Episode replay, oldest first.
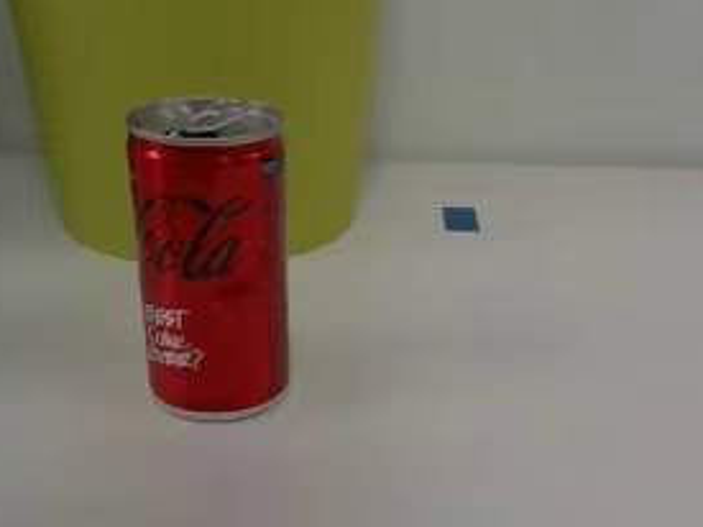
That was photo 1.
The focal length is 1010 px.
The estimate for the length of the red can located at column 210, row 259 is 4.3 in.
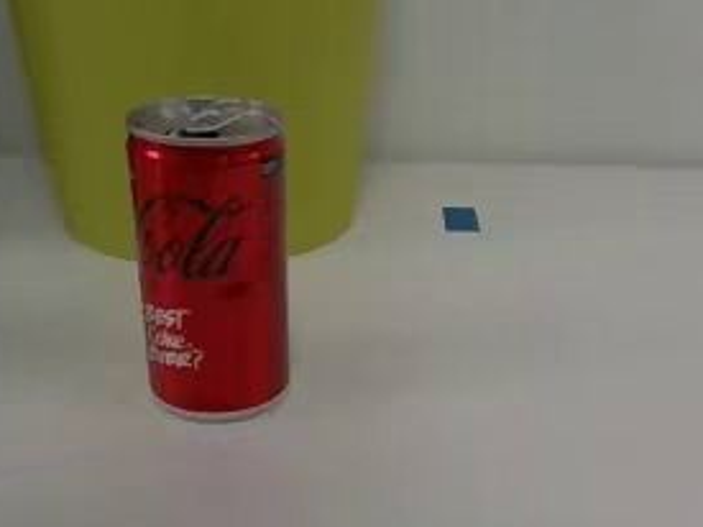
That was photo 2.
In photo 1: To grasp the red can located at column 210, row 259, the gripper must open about 1.9 in.
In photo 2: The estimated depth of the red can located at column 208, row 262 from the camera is 12.9 in.
